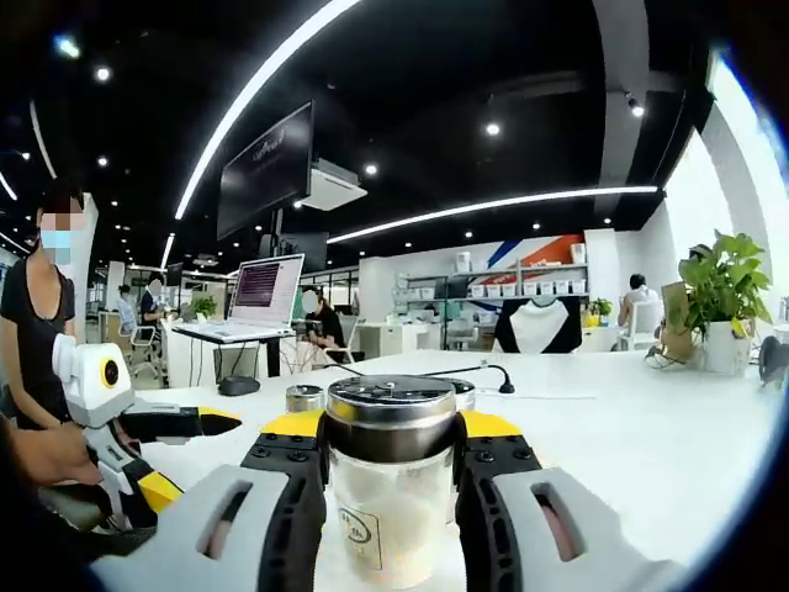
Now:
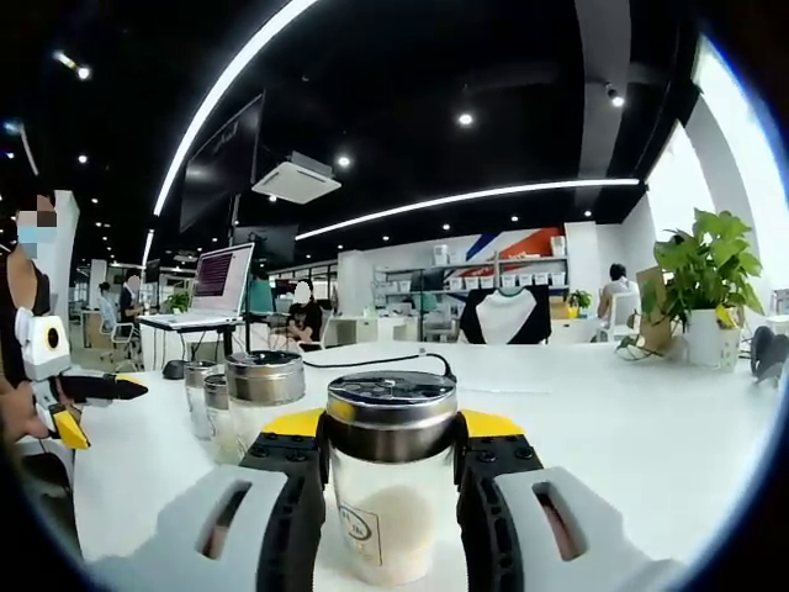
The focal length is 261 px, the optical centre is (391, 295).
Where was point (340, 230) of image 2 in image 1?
[364, 236]
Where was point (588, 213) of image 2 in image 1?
[608, 221]
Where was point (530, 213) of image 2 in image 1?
[551, 221]
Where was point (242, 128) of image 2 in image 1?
[287, 138]
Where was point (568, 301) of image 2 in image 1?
[590, 309]
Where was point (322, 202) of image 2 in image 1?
[347, 209]
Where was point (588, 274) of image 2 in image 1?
[608, 282]
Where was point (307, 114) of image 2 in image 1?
[333, 121]
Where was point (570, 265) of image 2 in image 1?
[590, 273]
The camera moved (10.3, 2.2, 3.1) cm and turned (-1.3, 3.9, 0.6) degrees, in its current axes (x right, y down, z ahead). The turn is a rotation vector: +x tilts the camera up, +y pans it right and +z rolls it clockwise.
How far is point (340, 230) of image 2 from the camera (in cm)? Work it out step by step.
In image 1: (364, 236)
Lens distortion: small
With the camera's turn undone = (364, 236) rotated by (1.3, -3.9, -0.6) degrees = (345, 230)
Shift in x = 345 − 340 = 5 px, too small to triangulate
Estimated depth ≈ 562.8 cm
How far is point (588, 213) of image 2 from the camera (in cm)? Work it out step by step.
In image 1: (608, 221)
Lens distortion: too large to triangulate
Estimated depth ≈ 379.0 cm
